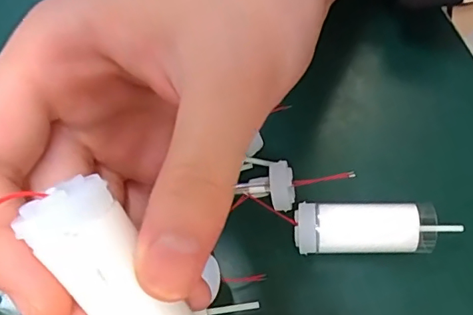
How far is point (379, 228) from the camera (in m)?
0.196
